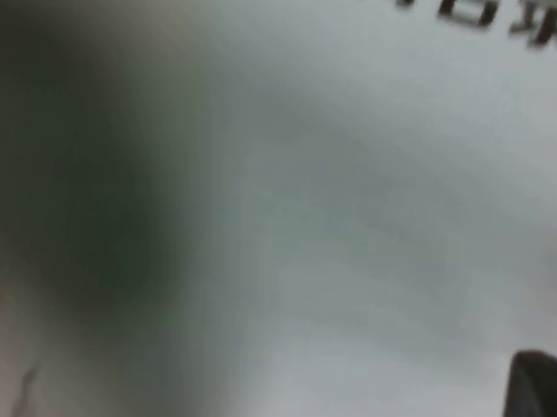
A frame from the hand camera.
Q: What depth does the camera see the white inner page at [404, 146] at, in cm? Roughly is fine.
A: 15 cm, roughly.
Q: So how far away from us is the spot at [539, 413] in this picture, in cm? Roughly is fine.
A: 10 cm or so.
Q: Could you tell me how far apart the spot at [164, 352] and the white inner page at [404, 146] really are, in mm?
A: It's about 71 mm.
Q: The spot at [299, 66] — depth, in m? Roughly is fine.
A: That's 0.15 m.
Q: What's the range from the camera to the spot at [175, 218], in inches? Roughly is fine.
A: Maybe 6 in.
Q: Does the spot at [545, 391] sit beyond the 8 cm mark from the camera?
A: Yes.
